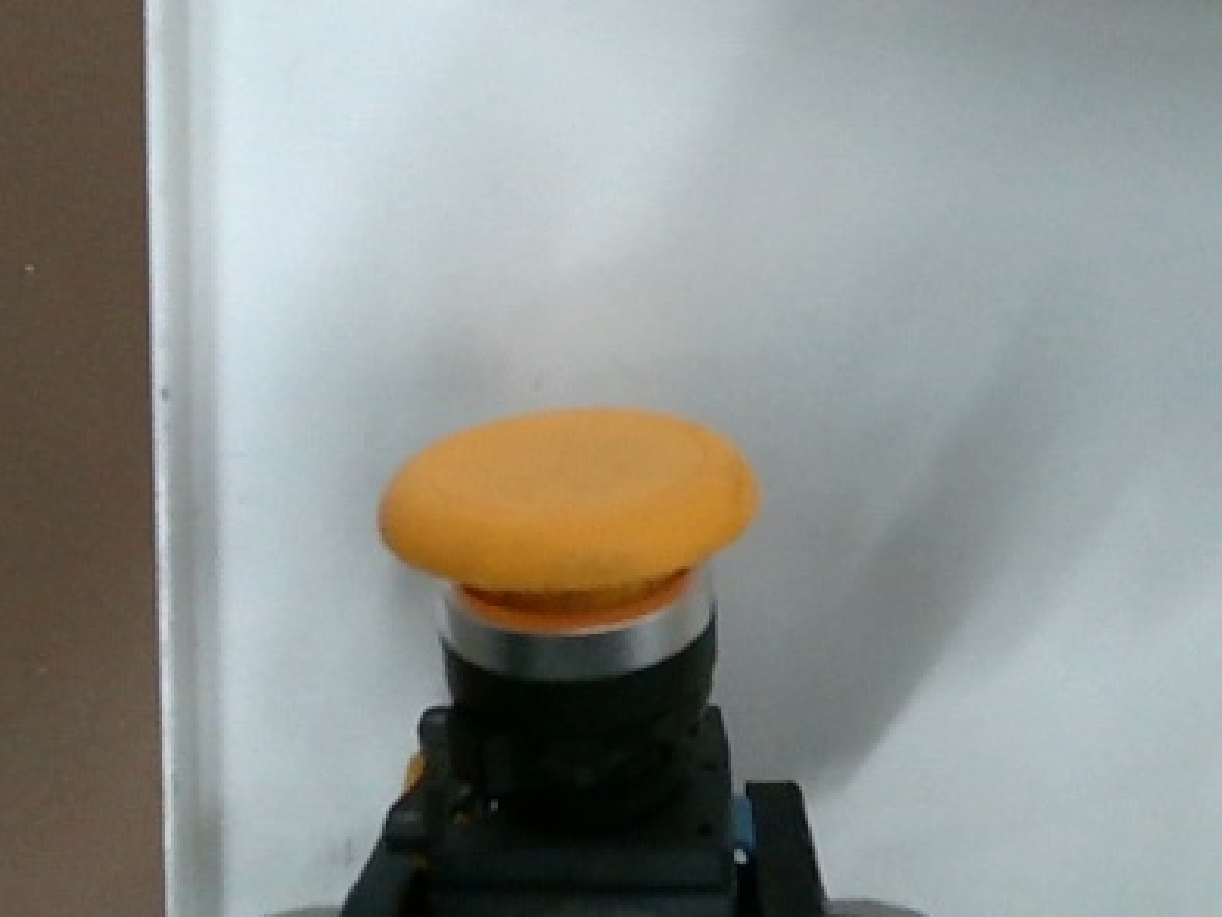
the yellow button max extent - 37 mm
